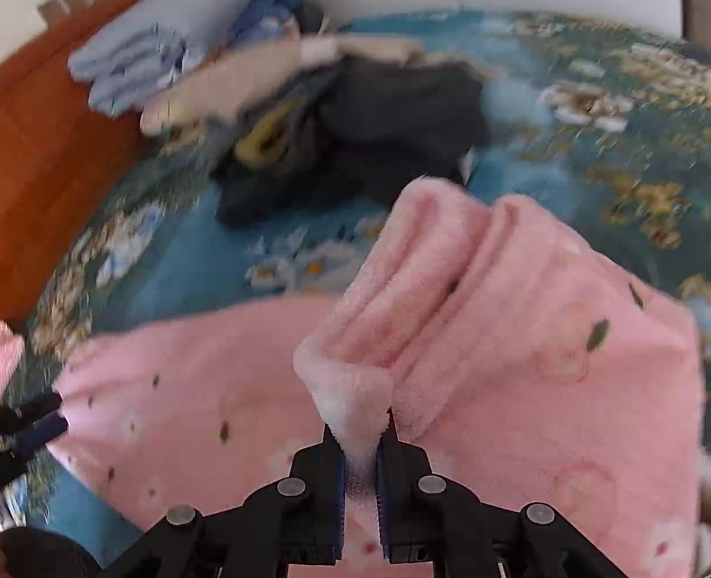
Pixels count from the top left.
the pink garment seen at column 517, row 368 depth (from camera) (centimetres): 13.3
